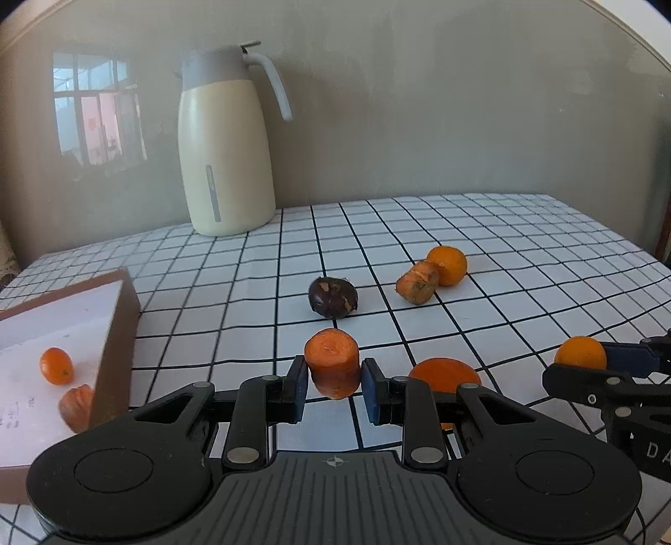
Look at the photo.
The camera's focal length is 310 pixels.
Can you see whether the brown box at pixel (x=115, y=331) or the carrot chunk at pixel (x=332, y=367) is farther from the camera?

the brown box

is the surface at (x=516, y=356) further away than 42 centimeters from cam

no

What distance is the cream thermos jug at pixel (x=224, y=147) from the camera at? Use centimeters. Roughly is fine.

36 centimeters

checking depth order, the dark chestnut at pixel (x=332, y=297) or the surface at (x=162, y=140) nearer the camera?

the dark chestnut at pixel (x=332, y=297)

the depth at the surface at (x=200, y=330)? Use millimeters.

246 millimeters

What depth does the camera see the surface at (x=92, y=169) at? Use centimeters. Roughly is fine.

42 centimeters

